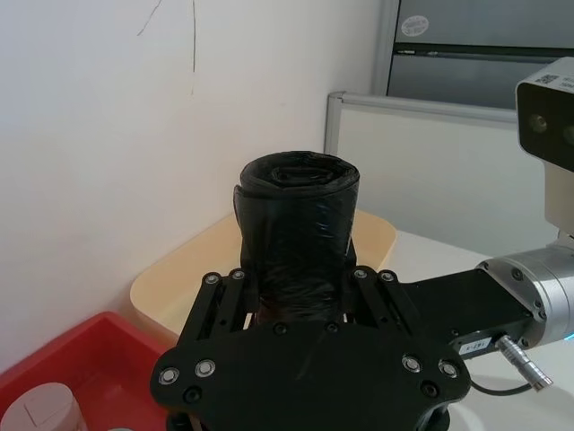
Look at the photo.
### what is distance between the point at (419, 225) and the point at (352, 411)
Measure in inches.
~29.2 inches.

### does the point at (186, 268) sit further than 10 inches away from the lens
Yes.

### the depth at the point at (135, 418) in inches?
~14.1 inches.

